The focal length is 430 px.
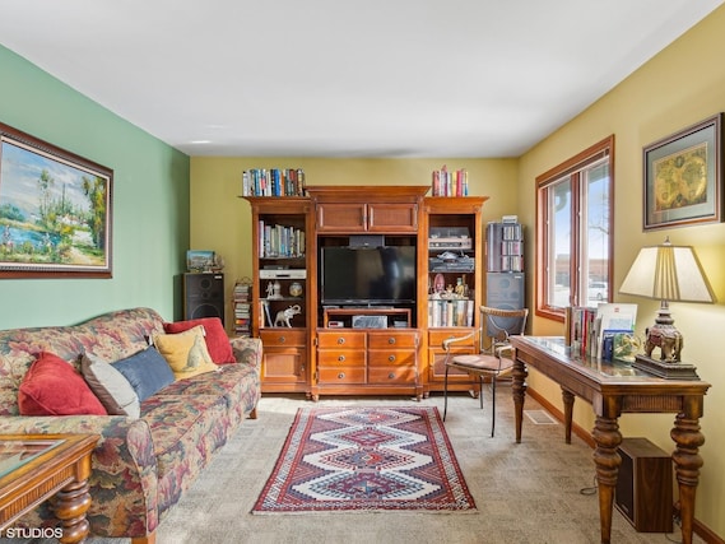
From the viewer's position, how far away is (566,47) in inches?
94.6

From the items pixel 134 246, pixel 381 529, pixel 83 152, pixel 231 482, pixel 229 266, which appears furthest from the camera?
pixel 229 266

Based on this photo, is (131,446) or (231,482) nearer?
(131,446)

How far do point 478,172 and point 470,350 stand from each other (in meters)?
1.98

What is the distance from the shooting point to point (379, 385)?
13.7 ft

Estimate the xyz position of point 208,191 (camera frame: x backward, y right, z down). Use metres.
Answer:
(-4.76, -1.70, -0.88)

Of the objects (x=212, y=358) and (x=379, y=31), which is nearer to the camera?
(x=379, y=31)

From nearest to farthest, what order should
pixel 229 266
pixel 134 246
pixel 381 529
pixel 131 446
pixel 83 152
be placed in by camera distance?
1. pixel 131 446
2. pixel 381 529
3. pixel 83 152
4. pixel 134 246
5. pixel 229 266

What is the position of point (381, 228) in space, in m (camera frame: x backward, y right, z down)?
(-4.17, 0.19, -0.42)

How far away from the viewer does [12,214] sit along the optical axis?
245cm

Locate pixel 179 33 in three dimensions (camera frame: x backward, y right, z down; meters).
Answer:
(-2.27, -0.96, -1.25)

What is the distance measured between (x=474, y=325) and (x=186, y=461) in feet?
9.72

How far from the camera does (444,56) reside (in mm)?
2501

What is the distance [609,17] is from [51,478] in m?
3.04

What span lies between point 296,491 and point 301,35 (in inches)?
99.9

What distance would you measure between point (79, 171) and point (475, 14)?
274 centimetres

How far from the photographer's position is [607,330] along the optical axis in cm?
235

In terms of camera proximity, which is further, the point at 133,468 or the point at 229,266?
the point at 229,266

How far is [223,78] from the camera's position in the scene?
9.19ft

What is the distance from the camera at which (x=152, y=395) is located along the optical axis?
110 inches

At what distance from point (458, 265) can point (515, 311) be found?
757 mm

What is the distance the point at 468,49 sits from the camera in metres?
2.41

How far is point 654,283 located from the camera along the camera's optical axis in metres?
2.03
